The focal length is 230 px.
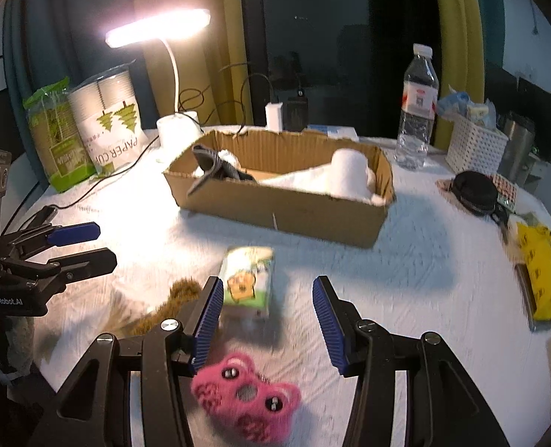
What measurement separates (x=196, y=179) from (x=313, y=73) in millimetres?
714

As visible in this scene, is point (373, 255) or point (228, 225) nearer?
point (373, 255)

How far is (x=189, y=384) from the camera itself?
141 mm

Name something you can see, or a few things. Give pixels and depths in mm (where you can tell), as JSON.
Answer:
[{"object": "white basket", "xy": [476, 145]}, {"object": "black pouch", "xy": [472, 193]}, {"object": "grey cloth", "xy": [215, 163], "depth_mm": 217}, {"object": "desk lamp", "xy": [159, 29]}, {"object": "paper cup sleeve", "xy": [111, 119], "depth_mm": 342}, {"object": "water bottle", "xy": [416, 104]}]

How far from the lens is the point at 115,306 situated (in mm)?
163

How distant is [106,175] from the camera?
1.297 ft

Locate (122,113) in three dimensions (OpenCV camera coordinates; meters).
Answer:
(-0.309, -0.224, 0.350)

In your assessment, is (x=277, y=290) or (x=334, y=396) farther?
(x=277, y=290)

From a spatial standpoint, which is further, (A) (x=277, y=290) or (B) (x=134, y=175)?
(B) (x=134, y=175)

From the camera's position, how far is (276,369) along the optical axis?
154mm

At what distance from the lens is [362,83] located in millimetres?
709

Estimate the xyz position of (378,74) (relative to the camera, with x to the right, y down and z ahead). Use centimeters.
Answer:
(39.9, -56.5, 67.9)

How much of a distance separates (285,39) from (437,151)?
2.025 feet

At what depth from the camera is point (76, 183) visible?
381 millimetres

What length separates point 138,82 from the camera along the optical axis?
0.493m

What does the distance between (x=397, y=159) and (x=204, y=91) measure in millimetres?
512

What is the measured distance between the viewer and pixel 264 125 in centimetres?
74.5

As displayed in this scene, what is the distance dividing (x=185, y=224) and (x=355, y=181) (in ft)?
0.695
